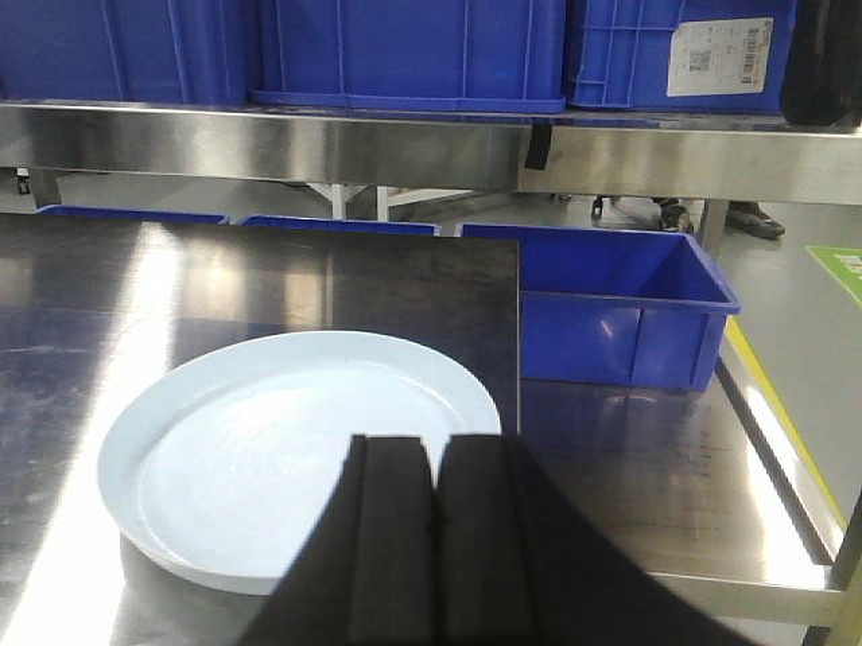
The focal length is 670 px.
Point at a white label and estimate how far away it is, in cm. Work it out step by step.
Pixel: (717, 57)
Endpoints: (670, 59), (769, 55)
Size in the image = √((769 − 670)² + (59 − 55)²) = 99 px
Actual size ≈ 9.6 cm
Depth = focal length × actual size / size in the image = 670 × 9.6 / 99 = 65.0 cm
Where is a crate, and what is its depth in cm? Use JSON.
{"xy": [620, 69], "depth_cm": 69.8}
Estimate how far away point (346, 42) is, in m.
0.716
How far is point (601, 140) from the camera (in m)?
0.549
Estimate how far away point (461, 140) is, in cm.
56.3
